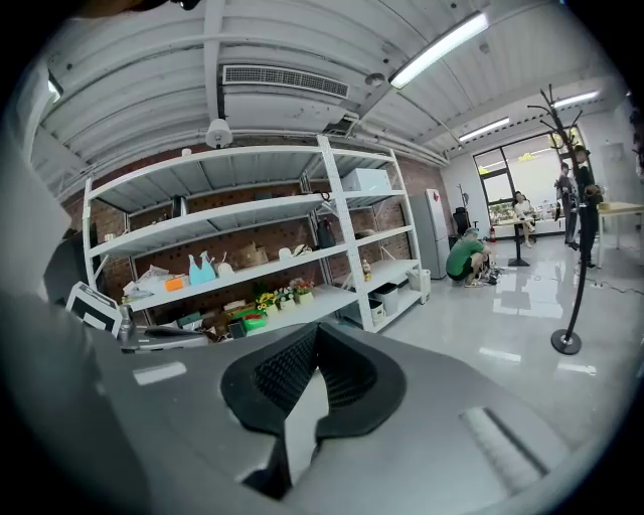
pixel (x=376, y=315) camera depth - 1.28 meters
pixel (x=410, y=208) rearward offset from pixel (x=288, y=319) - 0.56 meters
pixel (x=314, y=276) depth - 1.71 meters
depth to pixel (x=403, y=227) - 1.49 meters
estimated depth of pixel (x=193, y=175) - 0.88 meters
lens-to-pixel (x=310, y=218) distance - 1.64 meters
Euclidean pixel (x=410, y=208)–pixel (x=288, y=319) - 1.68 meters
